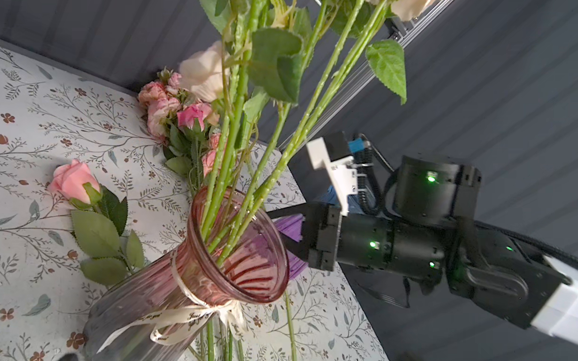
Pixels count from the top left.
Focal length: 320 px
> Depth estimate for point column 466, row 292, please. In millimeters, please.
Approx. 337 mm
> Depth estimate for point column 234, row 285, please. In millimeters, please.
Approx. 207 mm
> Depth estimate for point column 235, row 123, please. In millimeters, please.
Approx. 188 mm
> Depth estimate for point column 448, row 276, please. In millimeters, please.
Approx. 351 mm
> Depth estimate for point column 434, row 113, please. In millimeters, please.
Approx. 838 mm
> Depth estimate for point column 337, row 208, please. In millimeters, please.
Approx. 357 mm
